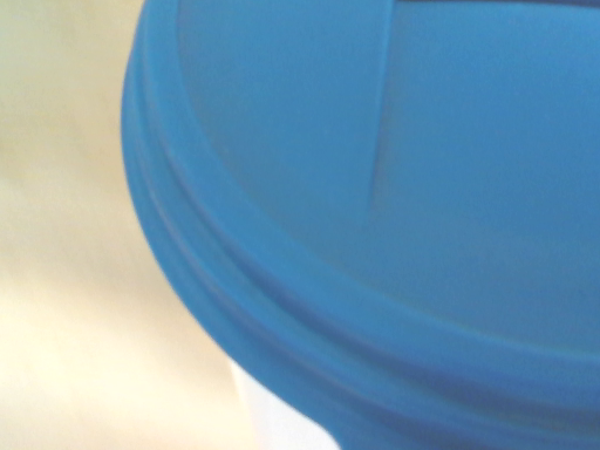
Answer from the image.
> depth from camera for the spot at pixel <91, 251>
About 15.0 in.
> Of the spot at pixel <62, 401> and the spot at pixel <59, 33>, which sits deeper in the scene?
The spot at pixel <59, 33>.
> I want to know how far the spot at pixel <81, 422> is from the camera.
About 13.9 in.
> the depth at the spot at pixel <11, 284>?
About 14.6 in.
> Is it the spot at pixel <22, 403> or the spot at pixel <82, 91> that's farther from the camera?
The spot at pixel <82, 91>.
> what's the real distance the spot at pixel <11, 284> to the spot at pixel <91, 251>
About 1.7 in.
